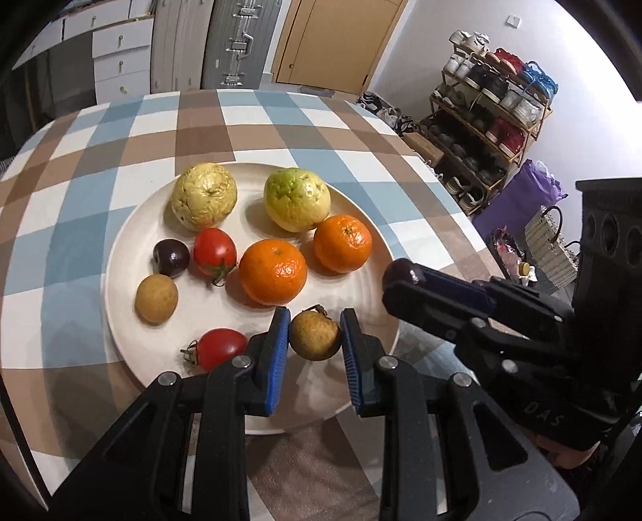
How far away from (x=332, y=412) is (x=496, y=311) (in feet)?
0.356

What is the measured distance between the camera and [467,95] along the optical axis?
110.3 centimetres

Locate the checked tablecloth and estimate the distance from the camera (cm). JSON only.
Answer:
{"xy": [201, 120], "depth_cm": 25.7}

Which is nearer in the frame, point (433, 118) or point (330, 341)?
point (330, 341)

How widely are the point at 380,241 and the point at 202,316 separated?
0.135 m

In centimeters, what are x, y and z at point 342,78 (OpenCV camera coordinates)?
(26.5, -163.8, 190.2)

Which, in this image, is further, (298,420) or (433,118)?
(433,118)

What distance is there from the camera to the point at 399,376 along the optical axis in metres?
0.069

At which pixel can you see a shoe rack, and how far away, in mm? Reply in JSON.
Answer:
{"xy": [490, 120], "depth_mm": 1022}

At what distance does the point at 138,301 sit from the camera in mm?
104

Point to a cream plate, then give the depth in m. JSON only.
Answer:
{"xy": [133, 241], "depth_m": 0.128}

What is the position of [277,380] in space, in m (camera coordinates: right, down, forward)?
(-0.013, 0.045, 0.077)

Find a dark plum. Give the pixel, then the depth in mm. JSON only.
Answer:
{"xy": [171, 257], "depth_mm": 129}

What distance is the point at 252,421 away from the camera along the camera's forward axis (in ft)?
0.318

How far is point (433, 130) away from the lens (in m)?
1.351

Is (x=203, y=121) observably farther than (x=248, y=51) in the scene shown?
No

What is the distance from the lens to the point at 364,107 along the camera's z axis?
1727 millimetres

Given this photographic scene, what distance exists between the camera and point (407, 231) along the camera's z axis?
0.246 m

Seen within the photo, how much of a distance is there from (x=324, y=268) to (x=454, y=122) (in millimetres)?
1707

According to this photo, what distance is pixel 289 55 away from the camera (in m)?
1.521

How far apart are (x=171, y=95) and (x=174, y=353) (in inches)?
14.99

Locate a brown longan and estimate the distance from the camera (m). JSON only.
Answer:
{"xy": [155, 299], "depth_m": 0.108}
